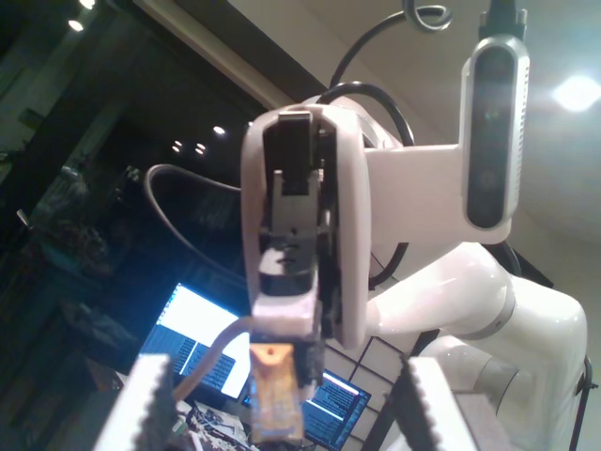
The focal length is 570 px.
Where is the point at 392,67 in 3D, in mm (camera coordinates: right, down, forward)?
(376, -668, 2364)

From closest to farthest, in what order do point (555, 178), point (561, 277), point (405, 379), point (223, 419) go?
point (405, 379) → point (223, 419) → point (555, 178) → point (561, 277)

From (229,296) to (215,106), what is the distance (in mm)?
843

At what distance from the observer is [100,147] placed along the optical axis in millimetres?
2279

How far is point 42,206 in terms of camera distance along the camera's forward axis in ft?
7.266

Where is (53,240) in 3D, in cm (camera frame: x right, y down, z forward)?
(-96.6, 4.0, 224.3)

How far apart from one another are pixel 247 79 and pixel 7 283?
3.980 feet

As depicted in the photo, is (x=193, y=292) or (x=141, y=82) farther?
(x=141, y=82)

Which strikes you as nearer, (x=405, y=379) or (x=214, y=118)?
(x=405, y=379)

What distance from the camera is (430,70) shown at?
2.277 m

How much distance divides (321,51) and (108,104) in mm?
865

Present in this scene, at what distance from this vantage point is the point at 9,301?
2198 mm

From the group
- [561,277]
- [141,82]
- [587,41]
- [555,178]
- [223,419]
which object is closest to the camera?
[587,41]

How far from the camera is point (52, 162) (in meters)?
2.200

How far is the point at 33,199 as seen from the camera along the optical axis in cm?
218.5

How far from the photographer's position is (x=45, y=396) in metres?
2.211

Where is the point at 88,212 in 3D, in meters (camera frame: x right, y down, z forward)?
(-0.844, -0.067, 2.284)

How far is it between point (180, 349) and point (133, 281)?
0.486 meters

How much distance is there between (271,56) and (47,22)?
34.01 inches

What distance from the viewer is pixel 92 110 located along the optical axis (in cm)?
224.4

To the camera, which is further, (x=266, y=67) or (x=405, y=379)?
(x=266, y=67)

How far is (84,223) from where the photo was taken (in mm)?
2281

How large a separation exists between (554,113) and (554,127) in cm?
8.9
